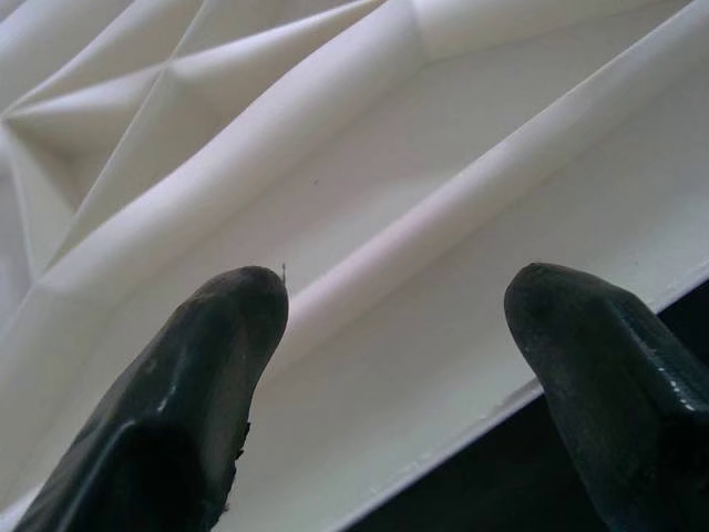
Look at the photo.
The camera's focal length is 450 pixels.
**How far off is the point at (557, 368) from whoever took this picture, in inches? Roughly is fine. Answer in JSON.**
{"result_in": 3}

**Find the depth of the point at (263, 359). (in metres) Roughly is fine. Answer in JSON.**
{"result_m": 0.09}

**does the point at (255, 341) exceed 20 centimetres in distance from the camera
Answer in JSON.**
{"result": false}

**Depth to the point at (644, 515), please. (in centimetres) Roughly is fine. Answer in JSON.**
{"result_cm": 6}

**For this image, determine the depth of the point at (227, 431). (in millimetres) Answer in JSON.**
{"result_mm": 68}

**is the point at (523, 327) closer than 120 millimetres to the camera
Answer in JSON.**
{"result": true}

